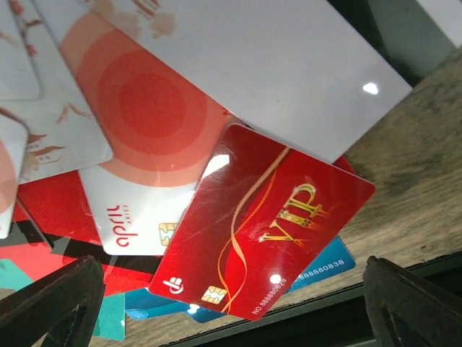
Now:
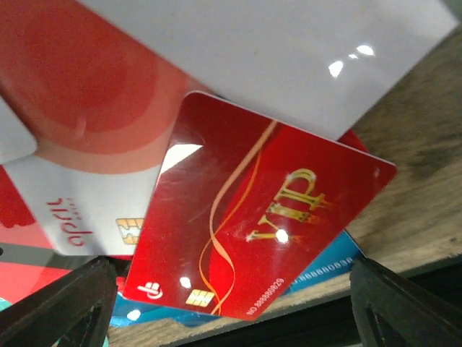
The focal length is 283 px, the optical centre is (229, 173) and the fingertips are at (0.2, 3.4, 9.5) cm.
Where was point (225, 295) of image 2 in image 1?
[236, 293]
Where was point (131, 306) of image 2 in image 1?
[152, 299]
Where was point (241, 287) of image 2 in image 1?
[250, 285]
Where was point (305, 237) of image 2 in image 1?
[306, 240]
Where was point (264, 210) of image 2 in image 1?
[275, 216]
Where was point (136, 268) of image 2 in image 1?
[167, 265]
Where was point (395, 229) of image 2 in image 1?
[377, 236]
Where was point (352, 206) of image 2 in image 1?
[343, 215]
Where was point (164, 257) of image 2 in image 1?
[190, 255]
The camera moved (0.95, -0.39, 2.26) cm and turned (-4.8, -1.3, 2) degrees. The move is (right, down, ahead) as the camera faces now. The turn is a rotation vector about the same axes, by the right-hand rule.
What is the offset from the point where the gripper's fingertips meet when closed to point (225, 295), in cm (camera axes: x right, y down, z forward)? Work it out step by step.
Match in image 1: (236, 293)
Lens distortion: small
Without the rotation = (236, 293) rotated by (4.8, 1.3, -2) degrees = (246, 266)
Parallax in y = 266 - 295 = -29 px
Pixels from centre = 266 - 173 = 93 px
Depth = (focal length × move down - pixels from centre × move ahead) / parallax = (283 × (-0.39) - 93 × 2.26) / (-29) = (-110.37 - 210.18) / (-29) = -320.55 / (-29) = 11.1 cm
Right of the camera = (x - centre x) × depth / focal length = (225 - 229) × 11.1 / 283 = -0.2 cm
Down from the camera = (y - centre y) × depth / focal length = (295 - 173) × 11.1 / 283 = 4.8 cm
Offset = (right, down, depth) - fingertips = (-0.2, 4.8, 11.1) - (0.2, 3.4, 9.5) = (-0.4, 1.4, 1.6) cm
If I closed now, would that point be between the fingertips? no
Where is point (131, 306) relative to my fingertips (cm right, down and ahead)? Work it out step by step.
Match in image 1: (152, 299)
Lens distortion: small
Without the rotation = (152, 299) rotated by (4.8, 1.3, -2) degrees = (165, 273)
Parallax in x = 165 - 131 = 34 px
Pixels from centre = 165 - 229 = -64 px
Depth = (focal length × move right - pixels from centre × move ahead) / parallax = (283 × 0.95 - (-64) × 2.26) / 34 = (268.85 - (-144.64)) / 34 = 413.49 / 34 = 12.2 cm
Right of the camera = (x - centre x) × depth / focal length = (131 - 229) × 12.2 / 283 = -4.2 cm
Down from the camera = (y - centre y) × depth / focal length = (306 - 173) × 12.2 / 283 = 5.7 cm
Offset = (right, down, depth) - fingertips = (-4.2, 5.7, 12.2) - (0.2, 3.4, 9.5) = (-4.4, 2.3, 2.7) cm
If I closed now, would that point be between the fingertips? no
